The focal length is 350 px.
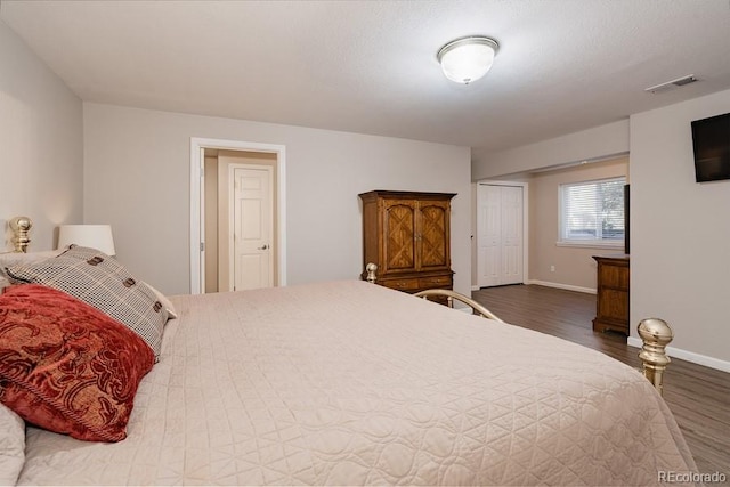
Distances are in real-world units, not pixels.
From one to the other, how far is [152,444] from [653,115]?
14.8 ft

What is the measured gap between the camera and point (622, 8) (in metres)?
1.80

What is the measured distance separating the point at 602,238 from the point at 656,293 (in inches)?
125

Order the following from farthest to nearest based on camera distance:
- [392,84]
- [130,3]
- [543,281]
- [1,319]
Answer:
[543,281] > [392,84] > [130,3] > [1,319]

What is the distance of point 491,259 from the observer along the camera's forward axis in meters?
6.98

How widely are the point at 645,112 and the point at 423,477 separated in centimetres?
418

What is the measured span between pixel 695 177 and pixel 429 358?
353cm

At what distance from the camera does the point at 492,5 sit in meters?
1.76

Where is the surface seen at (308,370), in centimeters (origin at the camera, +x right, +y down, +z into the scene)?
(-17, 39, 107)

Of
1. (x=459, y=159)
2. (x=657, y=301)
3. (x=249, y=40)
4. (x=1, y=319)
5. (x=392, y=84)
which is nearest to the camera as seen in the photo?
(x=1, y=319)

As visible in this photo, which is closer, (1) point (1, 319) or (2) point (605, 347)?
(1) point (1, 319)

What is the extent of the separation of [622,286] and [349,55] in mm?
3897

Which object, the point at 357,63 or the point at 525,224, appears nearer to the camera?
the point at 357,63

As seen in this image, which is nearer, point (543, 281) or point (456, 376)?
point (456, 376)

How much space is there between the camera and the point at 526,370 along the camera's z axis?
3.38 ft

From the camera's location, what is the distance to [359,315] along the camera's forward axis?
1.75m

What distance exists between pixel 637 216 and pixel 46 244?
5151 mm

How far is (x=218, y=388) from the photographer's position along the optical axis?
0.95m

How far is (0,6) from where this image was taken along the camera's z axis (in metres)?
1.77

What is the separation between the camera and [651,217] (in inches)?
136

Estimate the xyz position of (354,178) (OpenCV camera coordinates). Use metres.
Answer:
(-0.13, -0.78, 4.19)

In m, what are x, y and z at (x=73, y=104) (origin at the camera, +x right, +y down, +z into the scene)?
(-2.39, -1.14, 2.85)

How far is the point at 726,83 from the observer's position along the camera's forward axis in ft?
9.10
